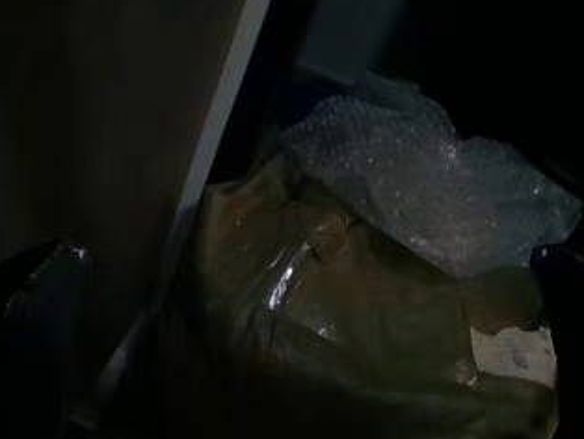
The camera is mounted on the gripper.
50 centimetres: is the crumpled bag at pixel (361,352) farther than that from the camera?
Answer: Yes
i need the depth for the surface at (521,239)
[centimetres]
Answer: 86.4 centimetres
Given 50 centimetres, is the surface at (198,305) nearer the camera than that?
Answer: No
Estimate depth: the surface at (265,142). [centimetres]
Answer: 91.7 centimetres
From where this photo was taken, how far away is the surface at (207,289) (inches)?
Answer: 29.5 inches
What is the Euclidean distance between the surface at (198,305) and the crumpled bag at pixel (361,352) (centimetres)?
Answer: 16.7 centimetres
